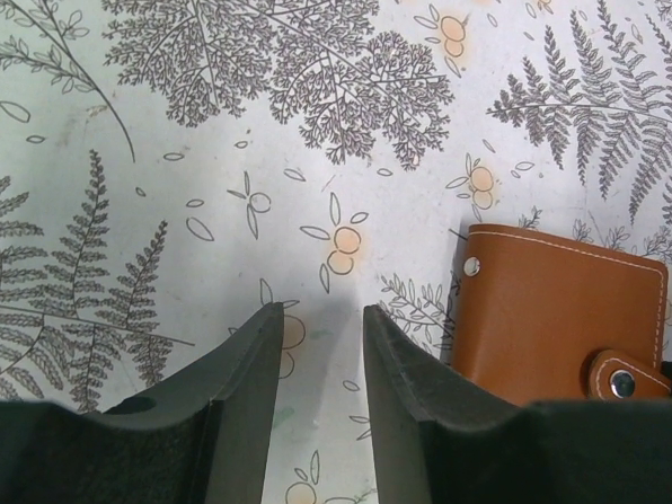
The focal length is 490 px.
Q: Distance of the spot at pixel (548, 463) from the lens?
1) 0.023 metres 2) 0.036 metres
A: 2
Q: Distance of the spot at pixel (324, 399) from the lens?
1) 0.155 metres 2) 0.231 metres
A: 1
Q: Distance of the spot at pixel (616, 323) from the lens?
1) 0.172 metres 2) 0.803 metres 3) 1.735 metres 4) 0.372 metres
A: 1
Q: Distance of the spot at pixel (219, 424) from the lens?
1) 0.042 metres 2) 0.071 metres
A: 2
Q: Distance of the spot at pixel (549, 95) from the lens?
1) 0.202 metres 2) 0.395 metres
A: 1
Q: Distance of the spot at pixel (442, 436) from the lens?
1) 0.019 metres 2) 0.032 metres 3) 0.055 metres
A: 3
Q: Estimate the distance between the camera and the spot at pixel (299, 176).
1) 0.315 metres 2) 0.619 metres 3) 0.160 metres
A: 3
Q: Next, the distance between the spot at pixel (548, 463) and the spot at pixel (442, 436).
1) 0.019 metres 2) 0.041 metres 3) 0.086 metres
A: 1
